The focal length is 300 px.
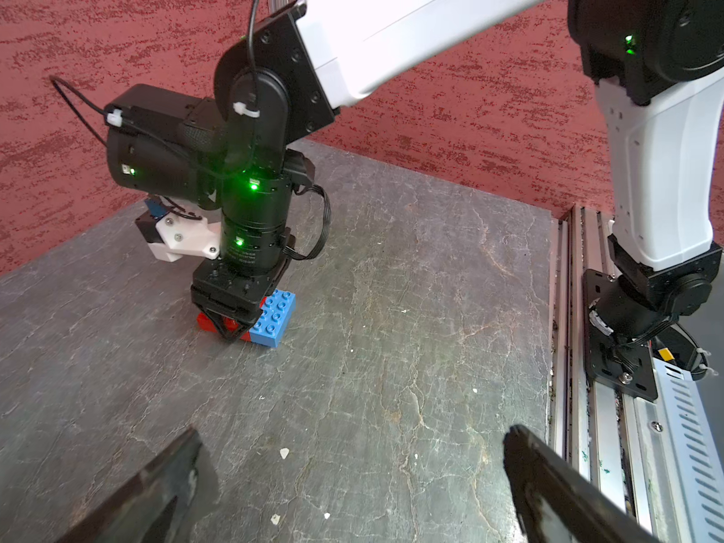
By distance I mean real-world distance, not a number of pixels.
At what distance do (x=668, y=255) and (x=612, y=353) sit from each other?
143 millimetres

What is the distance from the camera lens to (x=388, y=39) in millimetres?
180

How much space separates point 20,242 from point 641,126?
0.725 meters

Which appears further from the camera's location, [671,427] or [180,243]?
[671,427]

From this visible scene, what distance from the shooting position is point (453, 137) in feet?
2.261

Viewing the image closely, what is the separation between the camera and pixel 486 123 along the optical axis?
646 millimetres

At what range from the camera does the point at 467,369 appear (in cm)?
37.2

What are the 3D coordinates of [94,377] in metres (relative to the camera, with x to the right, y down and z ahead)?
(-0.293, 0.109, 0.327)

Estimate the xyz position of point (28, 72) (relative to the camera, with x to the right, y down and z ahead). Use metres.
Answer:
(-0.422, -0.236, 0.372)

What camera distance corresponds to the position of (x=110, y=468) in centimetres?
27.2

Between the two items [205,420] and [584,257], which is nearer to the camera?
[205,420]

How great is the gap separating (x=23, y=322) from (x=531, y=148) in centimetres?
86.3

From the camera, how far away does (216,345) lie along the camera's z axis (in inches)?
14.43

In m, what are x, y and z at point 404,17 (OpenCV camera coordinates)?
(0.024, -0.137, 0.175)

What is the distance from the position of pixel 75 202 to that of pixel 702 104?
0.729m

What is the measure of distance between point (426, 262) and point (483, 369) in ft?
0.593

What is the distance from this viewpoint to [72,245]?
458 millimetres

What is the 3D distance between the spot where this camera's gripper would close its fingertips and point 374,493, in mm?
230

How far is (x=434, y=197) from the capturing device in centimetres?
63.8

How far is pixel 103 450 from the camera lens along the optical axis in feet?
0.923

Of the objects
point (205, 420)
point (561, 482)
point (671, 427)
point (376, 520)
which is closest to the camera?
point (561, 482)

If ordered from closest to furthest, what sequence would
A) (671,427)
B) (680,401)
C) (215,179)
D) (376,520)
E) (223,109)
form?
(223,109), (215,179), (376,520), (671,427), (680,401)

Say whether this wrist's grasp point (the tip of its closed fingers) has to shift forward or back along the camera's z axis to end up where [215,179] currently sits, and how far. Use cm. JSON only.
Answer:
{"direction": "forward", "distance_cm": 13.4}

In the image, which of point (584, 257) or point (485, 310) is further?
point (584, 257)

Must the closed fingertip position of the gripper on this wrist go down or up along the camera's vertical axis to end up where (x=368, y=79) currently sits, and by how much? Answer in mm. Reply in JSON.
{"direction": "up", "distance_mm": 162}

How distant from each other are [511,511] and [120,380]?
1.346 feet

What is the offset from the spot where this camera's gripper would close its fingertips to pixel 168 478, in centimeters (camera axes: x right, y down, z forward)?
(-4.7, 0.0, -1.8)
